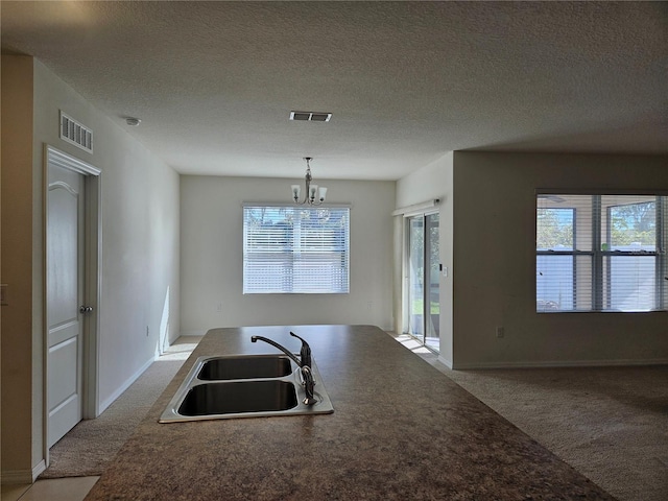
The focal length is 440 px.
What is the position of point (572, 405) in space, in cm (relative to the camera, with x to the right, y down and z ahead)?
(201, 131, 374)

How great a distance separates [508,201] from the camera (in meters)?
4.91

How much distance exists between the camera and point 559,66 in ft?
8.29

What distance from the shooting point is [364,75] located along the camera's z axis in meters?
2.65

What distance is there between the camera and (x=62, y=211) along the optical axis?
9.84ft

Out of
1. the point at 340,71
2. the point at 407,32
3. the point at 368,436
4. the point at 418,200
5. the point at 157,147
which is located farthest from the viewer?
the point at 418,200

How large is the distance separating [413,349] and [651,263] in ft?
9.69

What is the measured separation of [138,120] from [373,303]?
14.4ft

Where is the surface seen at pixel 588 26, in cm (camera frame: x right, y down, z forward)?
(119, -105, 207)

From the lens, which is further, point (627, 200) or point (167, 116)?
point (627, 200)

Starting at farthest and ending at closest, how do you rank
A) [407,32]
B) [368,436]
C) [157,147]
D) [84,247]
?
[157,147] > [84,247] > [407,32] > [368,436]

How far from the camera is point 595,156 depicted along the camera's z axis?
502cm

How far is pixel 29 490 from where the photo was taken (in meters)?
2.38

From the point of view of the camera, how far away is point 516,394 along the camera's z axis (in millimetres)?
4027

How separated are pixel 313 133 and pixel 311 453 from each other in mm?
3282

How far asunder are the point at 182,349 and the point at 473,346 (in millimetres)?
3549

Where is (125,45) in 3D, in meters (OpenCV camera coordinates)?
(-1.06, -1.05, 2.26)

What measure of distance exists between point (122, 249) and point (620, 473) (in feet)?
13.4

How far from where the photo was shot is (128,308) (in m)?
4.19

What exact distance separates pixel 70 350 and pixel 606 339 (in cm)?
534

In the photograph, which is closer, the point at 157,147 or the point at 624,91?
the point at 624,91

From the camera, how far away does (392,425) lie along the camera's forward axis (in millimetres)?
1327

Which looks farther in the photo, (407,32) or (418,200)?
(418,200)
